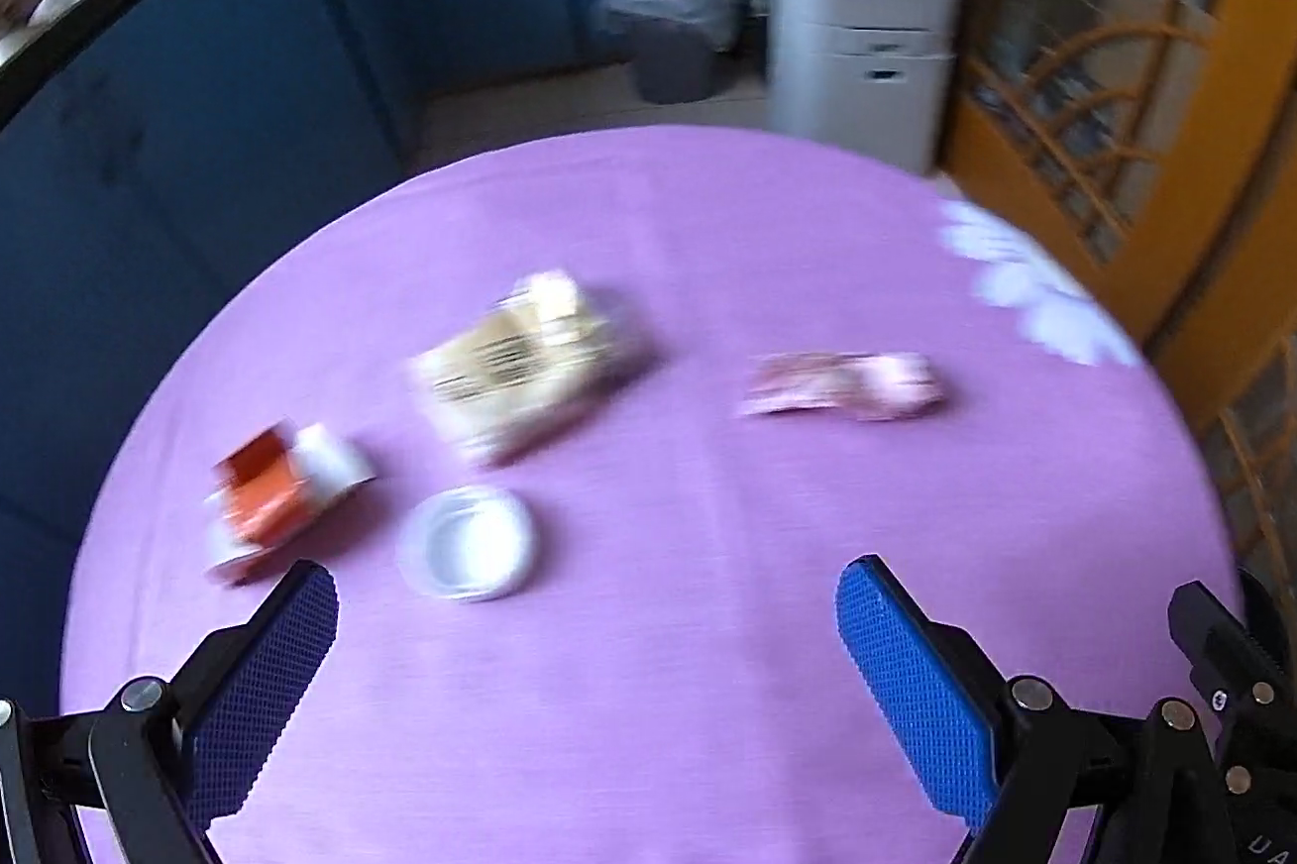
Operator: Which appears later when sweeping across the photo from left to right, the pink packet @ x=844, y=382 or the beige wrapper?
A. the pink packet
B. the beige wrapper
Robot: A.
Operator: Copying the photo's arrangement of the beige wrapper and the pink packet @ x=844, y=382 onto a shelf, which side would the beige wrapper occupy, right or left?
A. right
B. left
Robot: B.
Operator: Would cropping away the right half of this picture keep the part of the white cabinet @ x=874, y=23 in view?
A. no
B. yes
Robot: A.
